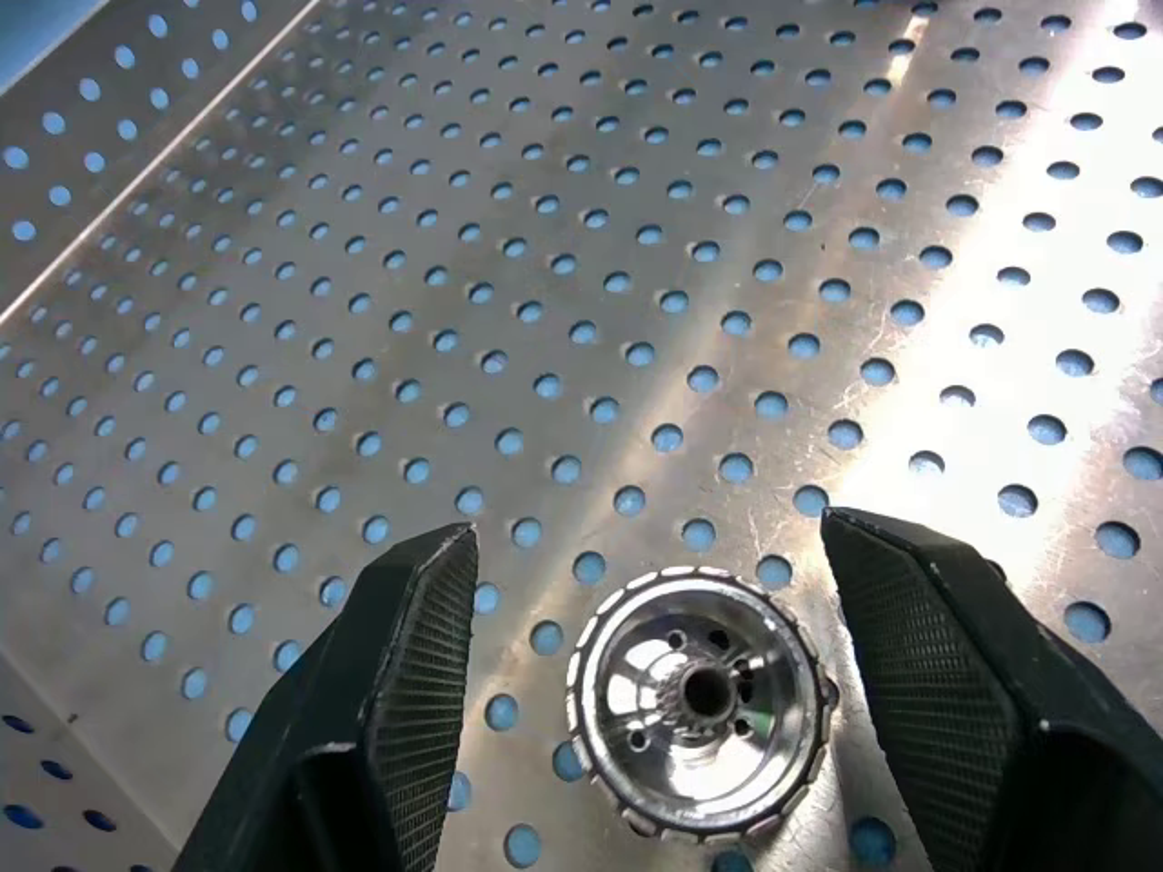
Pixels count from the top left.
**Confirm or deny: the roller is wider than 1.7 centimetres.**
Yes.

